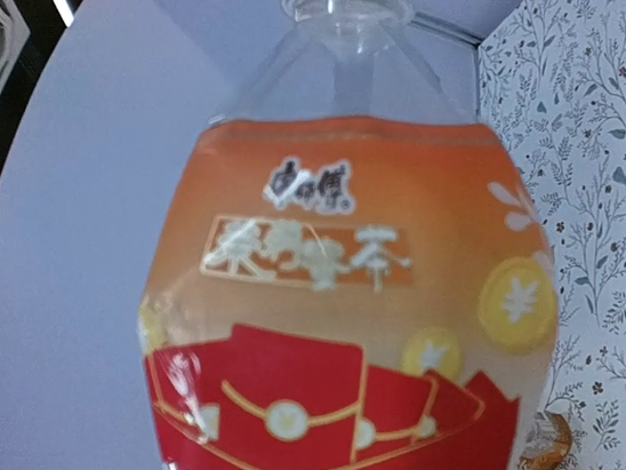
Q1. Next: the point at (462, 69) or the point at (569, 249), which is closer to the camera?
A1. the point at (569, 249)

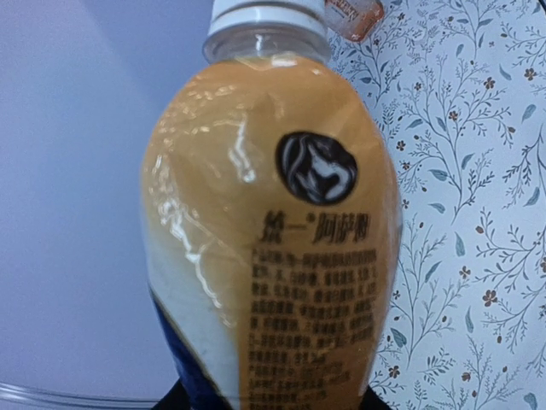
Q2. Next: the point at (492, 229) or the point at (22, 218), which is closer to the camera?
A2. the point at (492, 229)

